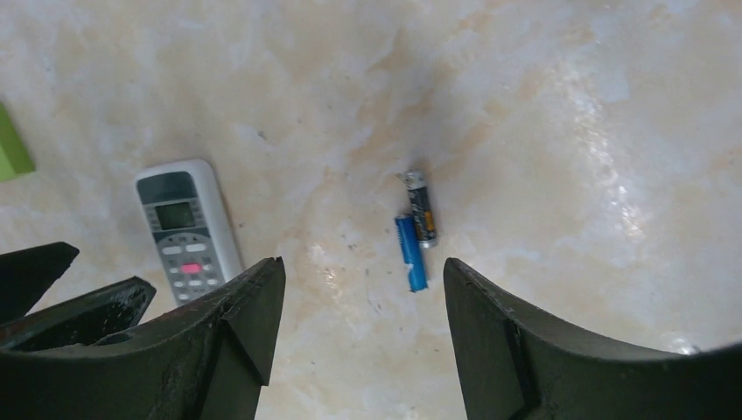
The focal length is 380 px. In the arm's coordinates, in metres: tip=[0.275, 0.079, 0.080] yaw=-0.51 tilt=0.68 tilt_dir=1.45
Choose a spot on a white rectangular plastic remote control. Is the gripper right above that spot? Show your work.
White rectangular plastic remote control: pixel (176, 185)
Spot straight below the gripper: (395, 224)
Gap right in the picture: about -0.131 m
Gap up in the picture: about 0.016 m
Picture right, in the arm's axes = (cos(yaw), sin(yaw)) = (cos(-0.51), sin(-0.51)) = (0.873, -0.488)
Picture up, in the arm's axes = (-sin(yaw), cos(yaw)) = (0.488, 0.873)
Move = gap right * picture right + gap up * picture up = -0.131 * (0.873, -0.488) + 0.016 * (0.488, 0.873) = (-0.107, 0.078) m
Goal = tip + move = (0.275, 0.079) + (-0.107, 0.078) = (0.168, 0.157) m
Length of the move = sqrt((-0.107)^2 + 0.078^2) = 0.132 m
Lined up (within 0.02 m)? 0.132 >= 0.02, so no
